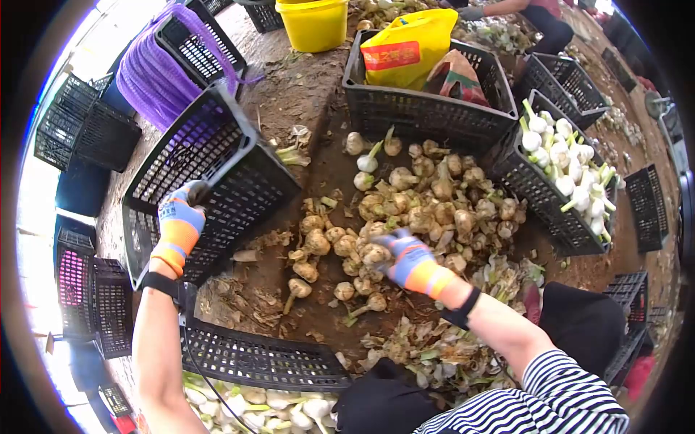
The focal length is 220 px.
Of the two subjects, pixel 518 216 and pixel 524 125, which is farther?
pixel 518 216

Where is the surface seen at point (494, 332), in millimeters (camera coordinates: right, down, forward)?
(216, 165, 272)

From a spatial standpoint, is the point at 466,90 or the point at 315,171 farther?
the point at 315,171

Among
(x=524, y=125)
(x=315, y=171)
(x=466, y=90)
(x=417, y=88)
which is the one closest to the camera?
(x=524, y=125)

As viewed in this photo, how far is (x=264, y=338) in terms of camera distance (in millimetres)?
500

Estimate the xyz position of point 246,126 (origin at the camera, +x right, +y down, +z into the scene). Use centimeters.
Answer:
(-18.0, -16.3, 30.6)

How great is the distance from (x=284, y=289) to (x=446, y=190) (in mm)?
502

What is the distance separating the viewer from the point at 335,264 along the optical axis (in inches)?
23.35

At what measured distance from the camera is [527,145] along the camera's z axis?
387 mm

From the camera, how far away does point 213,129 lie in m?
0.458

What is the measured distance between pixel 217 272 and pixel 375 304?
44.0cm

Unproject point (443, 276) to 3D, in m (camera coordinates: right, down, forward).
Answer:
(0.145, 0.083, 0.347)

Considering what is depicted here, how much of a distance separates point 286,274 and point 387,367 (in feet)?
1.173

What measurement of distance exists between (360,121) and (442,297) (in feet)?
1.624

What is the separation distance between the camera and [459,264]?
1.698 feet

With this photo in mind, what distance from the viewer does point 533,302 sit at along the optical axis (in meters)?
0.481

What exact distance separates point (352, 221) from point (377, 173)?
0.501 ft

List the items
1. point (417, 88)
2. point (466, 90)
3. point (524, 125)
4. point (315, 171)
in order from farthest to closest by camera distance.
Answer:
1. point (315, 171)
2. point (417, 88)
3. point (466, 90)
4. point (524, 125)

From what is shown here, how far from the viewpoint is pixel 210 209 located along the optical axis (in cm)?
33.8

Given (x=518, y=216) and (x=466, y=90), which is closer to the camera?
(x=466, y=90)

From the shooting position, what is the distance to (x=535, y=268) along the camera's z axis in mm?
534

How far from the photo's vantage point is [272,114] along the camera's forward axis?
1.906ft

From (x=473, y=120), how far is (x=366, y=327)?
2.079ft
